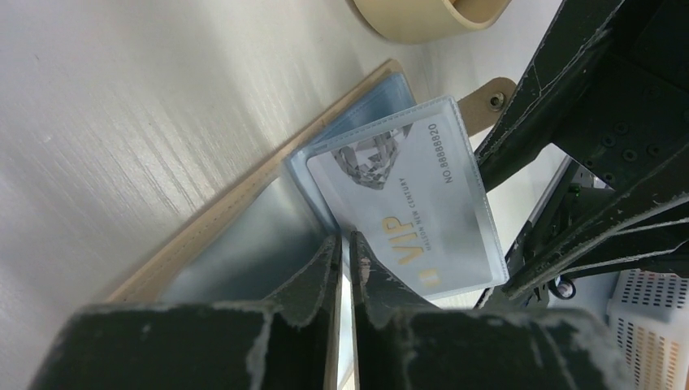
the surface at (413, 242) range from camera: 14.2 cm.
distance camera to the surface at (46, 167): 8.7 cm.
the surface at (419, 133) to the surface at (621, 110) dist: 8.5 cm.
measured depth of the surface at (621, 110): 13.6 cm.
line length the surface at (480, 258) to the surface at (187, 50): 13.0 cm.
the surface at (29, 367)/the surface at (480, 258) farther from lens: The surface at (480, 258).
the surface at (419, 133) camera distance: 12.0 cm.
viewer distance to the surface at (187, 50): 10.7 cm.
